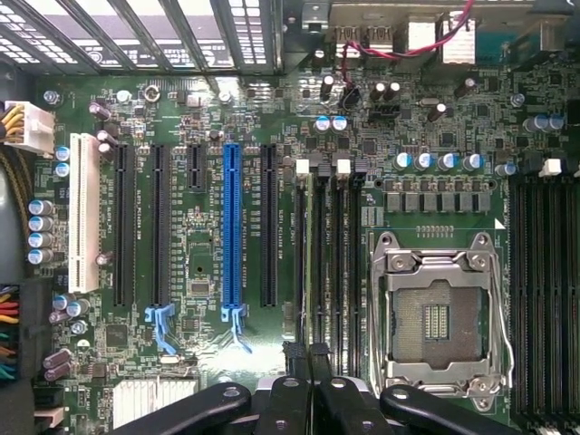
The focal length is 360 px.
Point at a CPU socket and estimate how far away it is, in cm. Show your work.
Pixel: (439, 317)
Opposite edges: (369, 321), (505, 321)
Size in pixels = 505 − 369 = 136 px
Physical size ≈ 7.7 cm
Depth = focal length × physical size ÷ size in pixels = 360 × 7.7 ÷ 136 = 20.4 cm
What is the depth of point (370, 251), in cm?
20.6
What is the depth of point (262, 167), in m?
0.205
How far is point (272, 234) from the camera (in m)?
0.205
